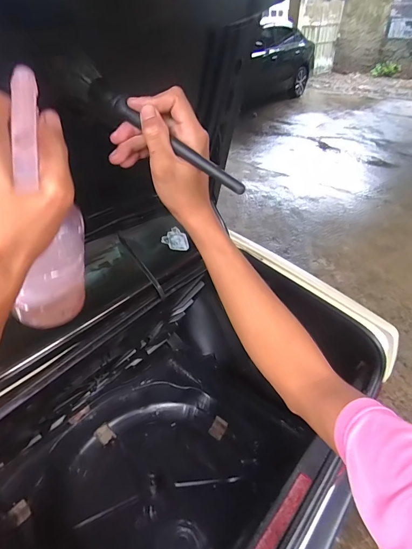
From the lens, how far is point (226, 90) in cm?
71.7

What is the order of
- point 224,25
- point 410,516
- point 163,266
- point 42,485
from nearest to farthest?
point 410,516
point 224,25
point 163,266
point 42,485

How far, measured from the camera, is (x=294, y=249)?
9.067 ft

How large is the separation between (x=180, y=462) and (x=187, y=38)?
1283 mm

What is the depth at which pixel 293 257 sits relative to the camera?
273.1 cm

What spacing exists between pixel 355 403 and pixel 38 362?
21.60 inches

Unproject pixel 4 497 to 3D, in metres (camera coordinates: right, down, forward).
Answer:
(-0.598, 0.663, 0.975)

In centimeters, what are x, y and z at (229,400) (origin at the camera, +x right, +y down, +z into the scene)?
(9.3, 49.0, 127.1)

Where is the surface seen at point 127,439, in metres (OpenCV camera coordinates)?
(-0.303, 0.638, 1.266)

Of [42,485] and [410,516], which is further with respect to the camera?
[42,485]

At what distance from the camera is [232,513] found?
3.443ft

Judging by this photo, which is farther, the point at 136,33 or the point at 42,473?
the point at 42,473

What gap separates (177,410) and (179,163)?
1.207 meters

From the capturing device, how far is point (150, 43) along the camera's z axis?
64.5 cm

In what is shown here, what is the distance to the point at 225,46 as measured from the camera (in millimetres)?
632

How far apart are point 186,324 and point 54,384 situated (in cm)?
66.3

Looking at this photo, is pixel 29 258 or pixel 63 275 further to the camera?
pixel 63 275

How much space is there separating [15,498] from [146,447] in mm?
432

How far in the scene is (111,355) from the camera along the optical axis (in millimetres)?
783

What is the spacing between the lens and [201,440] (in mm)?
1252

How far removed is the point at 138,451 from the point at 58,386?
2.237 feet

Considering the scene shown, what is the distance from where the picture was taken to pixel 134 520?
1.030 metres

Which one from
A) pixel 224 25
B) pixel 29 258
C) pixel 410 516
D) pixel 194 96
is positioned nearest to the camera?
pixel 29 258
